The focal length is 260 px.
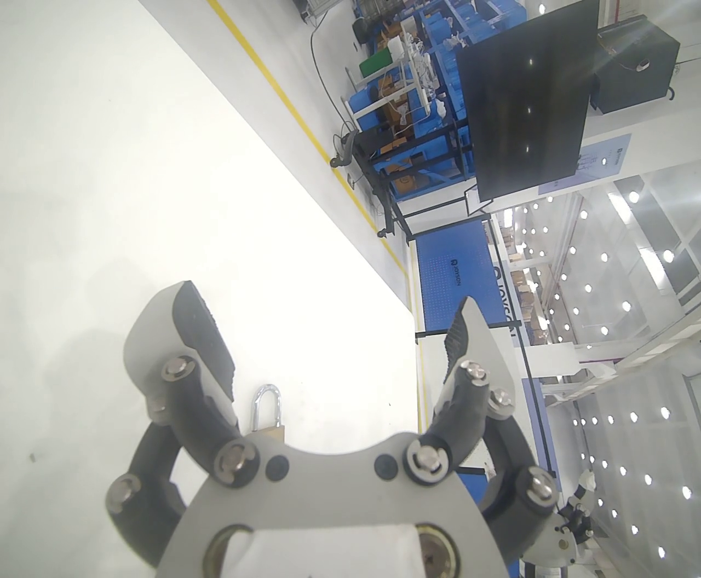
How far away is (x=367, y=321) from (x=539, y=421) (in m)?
3.00

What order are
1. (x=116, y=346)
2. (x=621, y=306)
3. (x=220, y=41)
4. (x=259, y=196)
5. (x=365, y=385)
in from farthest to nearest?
(x=621, y=306), (x=220, y=41), (x=365, y=385), (x=259, y=196), (x=116, y=346)

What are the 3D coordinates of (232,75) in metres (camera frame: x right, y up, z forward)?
(-0.558, 1.099, 1.292)

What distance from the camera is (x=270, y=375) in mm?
272

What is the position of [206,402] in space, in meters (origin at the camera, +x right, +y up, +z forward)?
(-0.036, -0.031, 0.070)

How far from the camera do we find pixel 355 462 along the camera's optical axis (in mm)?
59

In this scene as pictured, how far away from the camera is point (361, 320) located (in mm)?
493

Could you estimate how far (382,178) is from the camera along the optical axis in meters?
2.74

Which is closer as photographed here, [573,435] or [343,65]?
[343,65]

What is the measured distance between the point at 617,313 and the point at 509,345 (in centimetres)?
272.3

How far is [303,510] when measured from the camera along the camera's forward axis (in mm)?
51

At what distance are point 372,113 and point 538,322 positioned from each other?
16.349ft

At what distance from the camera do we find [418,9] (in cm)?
296.2

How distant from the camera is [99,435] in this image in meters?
0.14

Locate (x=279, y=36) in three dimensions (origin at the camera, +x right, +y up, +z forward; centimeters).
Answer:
(-43.4, 178.8, 175.6)

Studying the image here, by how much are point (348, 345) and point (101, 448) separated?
32.6 centimetres

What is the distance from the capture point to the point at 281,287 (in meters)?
0.31

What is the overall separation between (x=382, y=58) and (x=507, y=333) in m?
3.45

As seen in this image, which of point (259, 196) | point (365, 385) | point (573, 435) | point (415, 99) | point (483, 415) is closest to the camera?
point (483, 415)

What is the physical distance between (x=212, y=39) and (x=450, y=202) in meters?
2.74

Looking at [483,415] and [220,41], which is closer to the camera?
[483,415]

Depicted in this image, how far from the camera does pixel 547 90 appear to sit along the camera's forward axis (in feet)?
4.90
